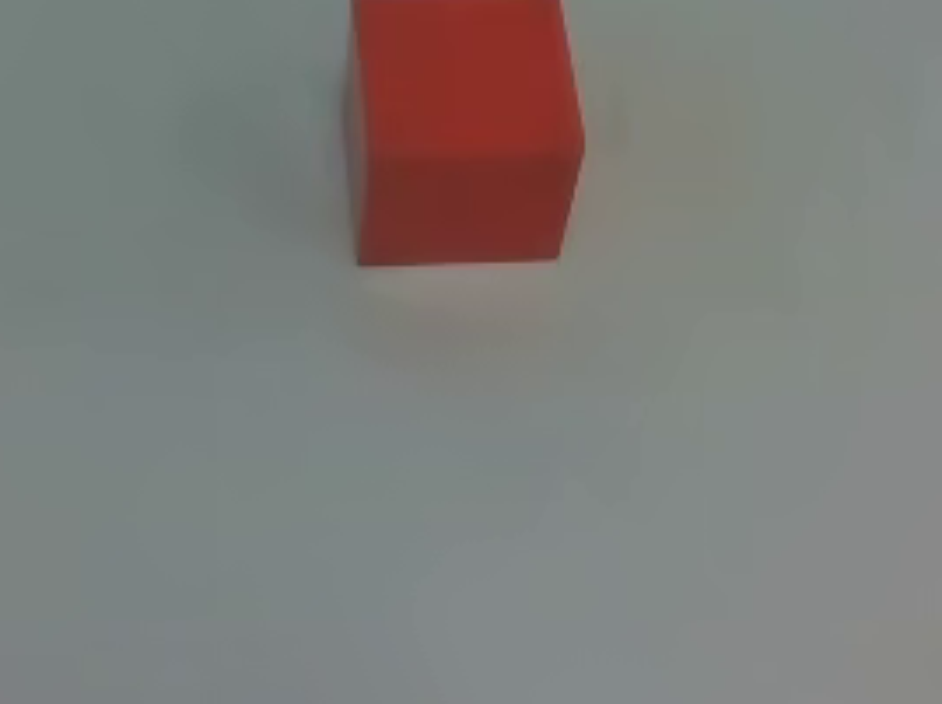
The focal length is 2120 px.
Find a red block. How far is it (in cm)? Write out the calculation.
Location: (463, 117)
Opposite edges: (347, 126), (578, 119)
Size in pixels = sqrt((578 - 347)**2 + (126 - 119)**2) = 231 px
Real size ~ 4.2 cm
Distance from the camera = focal length * real size / size in pixels = 2120 * 4.2 / 231 = 38.5 cm
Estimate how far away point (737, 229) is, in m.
0.422
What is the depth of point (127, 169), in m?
0.429
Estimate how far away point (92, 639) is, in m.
0.371
